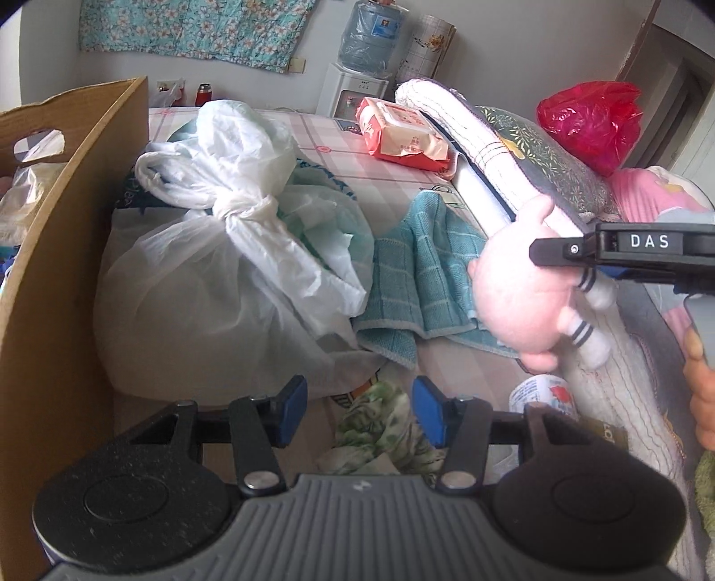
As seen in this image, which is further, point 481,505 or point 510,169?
point 510,169

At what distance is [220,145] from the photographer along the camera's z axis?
0.542 feet

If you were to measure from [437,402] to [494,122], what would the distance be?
58.2 centimetres

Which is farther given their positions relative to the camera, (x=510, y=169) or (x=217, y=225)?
(x=510, y=169)

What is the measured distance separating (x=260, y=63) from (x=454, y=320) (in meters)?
1.774

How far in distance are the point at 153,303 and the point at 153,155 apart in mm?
93

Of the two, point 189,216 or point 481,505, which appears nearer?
point 481,505

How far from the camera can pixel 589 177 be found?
0.588m

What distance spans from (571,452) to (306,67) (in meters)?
1.950

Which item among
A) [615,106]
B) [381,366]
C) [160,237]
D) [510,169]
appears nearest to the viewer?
[160,237]

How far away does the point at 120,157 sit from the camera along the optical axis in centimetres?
18.5

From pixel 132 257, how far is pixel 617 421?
0.390 m

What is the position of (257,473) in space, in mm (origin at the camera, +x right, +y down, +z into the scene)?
(-22, 36, 62)

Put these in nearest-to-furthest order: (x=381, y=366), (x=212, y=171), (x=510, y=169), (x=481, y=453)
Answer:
(x=481, y=453) < (x=212, y=171) < (x=381, y=366) < (x=510, y=169)

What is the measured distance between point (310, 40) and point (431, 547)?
1.940 m

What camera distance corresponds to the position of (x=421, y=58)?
1.412 meters

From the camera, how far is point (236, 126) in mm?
181

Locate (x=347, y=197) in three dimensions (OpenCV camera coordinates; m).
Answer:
(-0.009, -0.072, 0.217)

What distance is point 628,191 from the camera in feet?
2.009

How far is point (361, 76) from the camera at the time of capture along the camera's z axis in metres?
1.366

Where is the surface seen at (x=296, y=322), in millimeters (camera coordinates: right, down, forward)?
(-34, 9, 173)

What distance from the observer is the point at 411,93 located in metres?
0.567

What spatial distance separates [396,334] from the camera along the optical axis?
0.766ft
